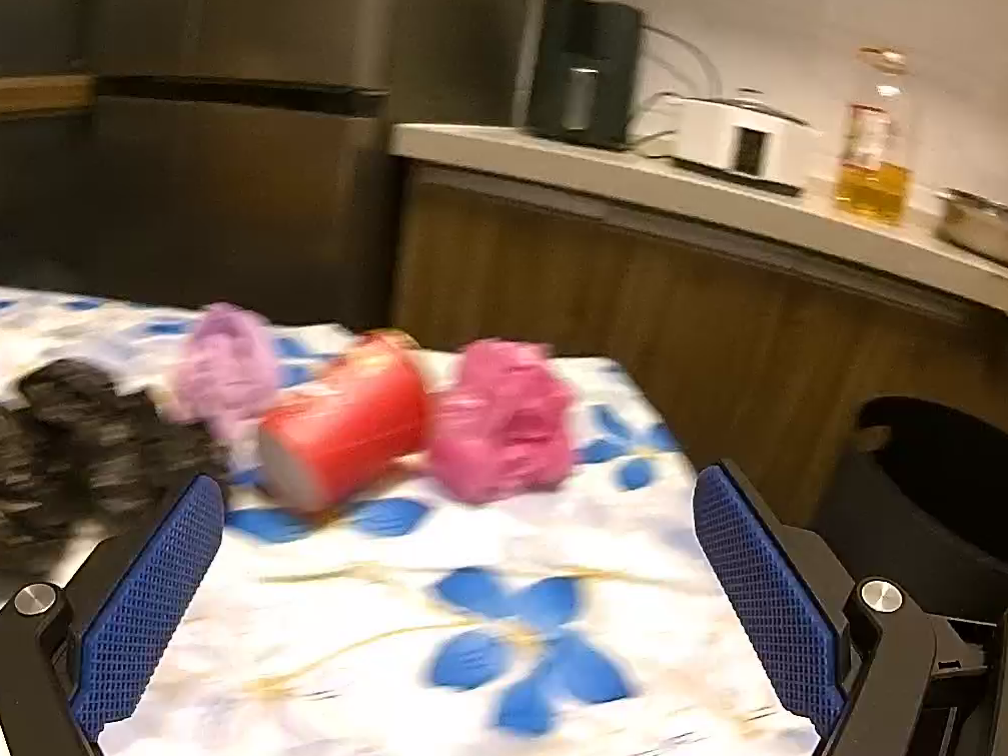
the red cup at <329, 436> grasp width (mm) = 57
longest side of the red cup at <329, 436> (mm) = 96
closest to lens, the floral cloth at <413, 720> or the red cup at <329, 436> = floral cloth
